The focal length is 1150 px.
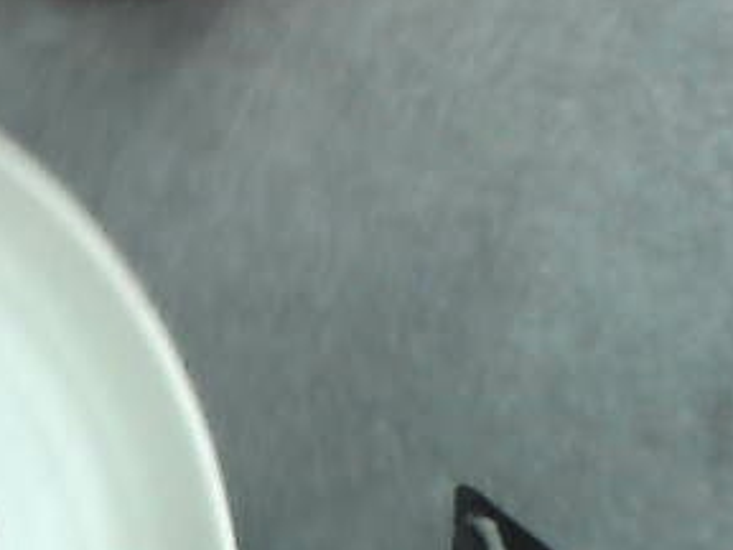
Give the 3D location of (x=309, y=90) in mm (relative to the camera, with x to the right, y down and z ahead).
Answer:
(-11, -35, 220)

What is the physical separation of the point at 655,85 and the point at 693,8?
21 millimetres

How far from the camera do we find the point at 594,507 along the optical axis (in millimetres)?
196

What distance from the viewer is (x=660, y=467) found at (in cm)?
20.1

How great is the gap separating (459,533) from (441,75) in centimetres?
12.6

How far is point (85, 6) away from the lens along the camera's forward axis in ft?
0.720

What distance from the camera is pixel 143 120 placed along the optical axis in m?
0.211

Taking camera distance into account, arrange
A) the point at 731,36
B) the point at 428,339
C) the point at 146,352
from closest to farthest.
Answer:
the point at 146,352
the point at 428,339
the point at 731,36

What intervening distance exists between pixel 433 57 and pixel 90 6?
0.068 meters

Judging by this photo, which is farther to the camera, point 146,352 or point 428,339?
point 428,339

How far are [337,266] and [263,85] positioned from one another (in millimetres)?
39

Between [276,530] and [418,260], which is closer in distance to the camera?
[276,530]

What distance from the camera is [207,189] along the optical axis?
0.681ft

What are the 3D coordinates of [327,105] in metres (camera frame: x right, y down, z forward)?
(-0.007, -0.032, 0.219)

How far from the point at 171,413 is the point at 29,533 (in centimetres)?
2.9

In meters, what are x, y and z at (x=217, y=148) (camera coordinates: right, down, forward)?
(-0.027, -0.023, 0.211)

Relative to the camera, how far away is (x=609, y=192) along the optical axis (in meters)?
0.222

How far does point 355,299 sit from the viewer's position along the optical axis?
204mm

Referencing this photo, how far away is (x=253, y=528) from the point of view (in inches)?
7.25

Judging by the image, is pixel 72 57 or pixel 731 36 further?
pixel 731 36

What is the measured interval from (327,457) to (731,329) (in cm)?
7.7

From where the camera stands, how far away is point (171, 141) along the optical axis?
0.690 feet

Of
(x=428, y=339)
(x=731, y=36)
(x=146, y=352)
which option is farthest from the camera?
(x=731, y=36)
